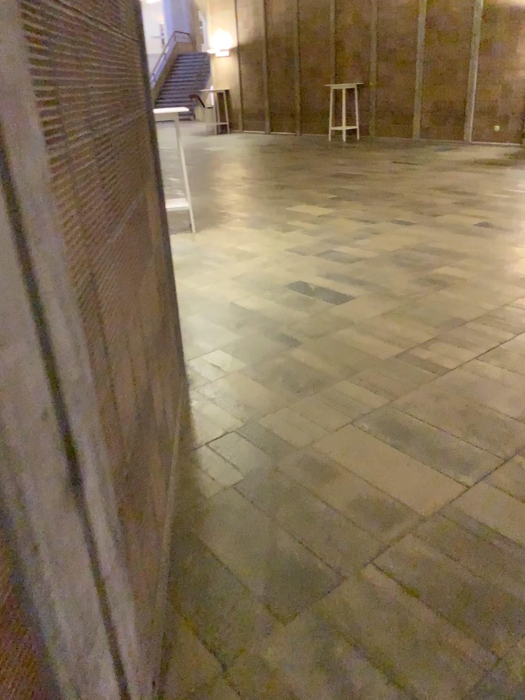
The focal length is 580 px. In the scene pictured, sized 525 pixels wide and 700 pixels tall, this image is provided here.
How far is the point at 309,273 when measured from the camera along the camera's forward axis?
4508mm

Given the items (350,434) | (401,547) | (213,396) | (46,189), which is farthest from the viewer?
(213,396)

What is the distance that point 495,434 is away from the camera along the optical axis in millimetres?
2447

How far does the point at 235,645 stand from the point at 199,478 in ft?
2.56

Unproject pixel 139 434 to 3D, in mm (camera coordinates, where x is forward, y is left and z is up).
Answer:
(1730, 364, -276)

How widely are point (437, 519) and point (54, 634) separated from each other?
57.8 inches

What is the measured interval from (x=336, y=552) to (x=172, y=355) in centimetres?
99

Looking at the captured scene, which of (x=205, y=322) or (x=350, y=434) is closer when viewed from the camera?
(x=350, y=434)

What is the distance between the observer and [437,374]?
9.73ft

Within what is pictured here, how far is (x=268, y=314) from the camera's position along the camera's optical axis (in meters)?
3.81

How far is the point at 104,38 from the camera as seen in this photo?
5.39ft

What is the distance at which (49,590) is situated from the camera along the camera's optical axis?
0.87 meters

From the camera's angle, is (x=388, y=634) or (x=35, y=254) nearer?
(x=35, y=254)

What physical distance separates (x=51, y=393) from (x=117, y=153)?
1.07 meters

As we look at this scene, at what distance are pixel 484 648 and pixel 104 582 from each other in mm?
1064

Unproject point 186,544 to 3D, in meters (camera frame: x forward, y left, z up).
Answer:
(1.96, 0.25, -0.68)

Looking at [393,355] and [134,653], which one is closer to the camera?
[134,653]

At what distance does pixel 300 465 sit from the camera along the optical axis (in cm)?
234

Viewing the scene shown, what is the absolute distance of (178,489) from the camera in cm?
223

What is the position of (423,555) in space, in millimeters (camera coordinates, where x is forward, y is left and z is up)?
(1867, -523, -685)

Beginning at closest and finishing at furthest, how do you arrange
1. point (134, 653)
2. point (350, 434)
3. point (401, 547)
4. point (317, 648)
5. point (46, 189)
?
point (46, 189)
point (134, 653)
point (317, 648)
point (401, 547)
point (350, 434)

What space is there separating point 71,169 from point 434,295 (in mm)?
3270

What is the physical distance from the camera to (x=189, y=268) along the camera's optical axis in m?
4.82
